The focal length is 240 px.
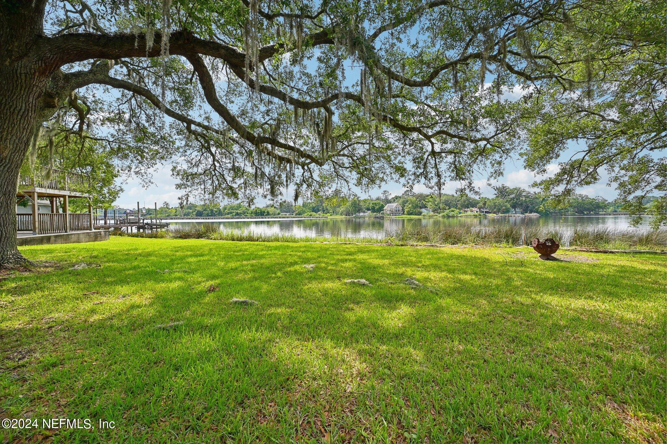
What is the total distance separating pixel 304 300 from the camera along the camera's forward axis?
3.27 m

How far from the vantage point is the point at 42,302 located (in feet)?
9.91

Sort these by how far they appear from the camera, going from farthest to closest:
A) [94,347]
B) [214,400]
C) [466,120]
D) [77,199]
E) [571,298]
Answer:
[77,199]
[466,120]
[571,298]
[94,347]
[214,400]

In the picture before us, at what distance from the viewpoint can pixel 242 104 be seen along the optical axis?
26.8 feet

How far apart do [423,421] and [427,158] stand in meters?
8.34

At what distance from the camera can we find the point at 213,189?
31.5 ft

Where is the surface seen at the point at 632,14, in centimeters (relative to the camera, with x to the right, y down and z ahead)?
(560, -389, 444)

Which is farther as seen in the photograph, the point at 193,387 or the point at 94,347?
the point at 94,347

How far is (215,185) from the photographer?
9547 mm

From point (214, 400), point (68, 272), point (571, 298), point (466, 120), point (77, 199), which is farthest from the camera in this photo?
point (77, 199)

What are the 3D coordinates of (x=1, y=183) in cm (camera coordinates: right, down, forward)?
(-601, -70, 430)

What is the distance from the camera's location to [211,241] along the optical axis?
11.7m

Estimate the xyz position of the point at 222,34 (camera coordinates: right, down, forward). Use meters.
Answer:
(-2.51, -4.25, 5.39)

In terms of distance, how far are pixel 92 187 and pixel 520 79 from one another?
2002cm

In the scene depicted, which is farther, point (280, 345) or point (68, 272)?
point (68, 272)

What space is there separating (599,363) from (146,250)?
9.84 metres

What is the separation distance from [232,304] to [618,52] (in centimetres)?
1019

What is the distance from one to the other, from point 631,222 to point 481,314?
11992 millimetres

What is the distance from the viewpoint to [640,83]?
20.2 ft

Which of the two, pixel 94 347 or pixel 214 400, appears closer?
pixel 214 400

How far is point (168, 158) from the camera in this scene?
9727 mm

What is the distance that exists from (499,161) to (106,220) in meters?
33.5

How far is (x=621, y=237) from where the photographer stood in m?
10.7
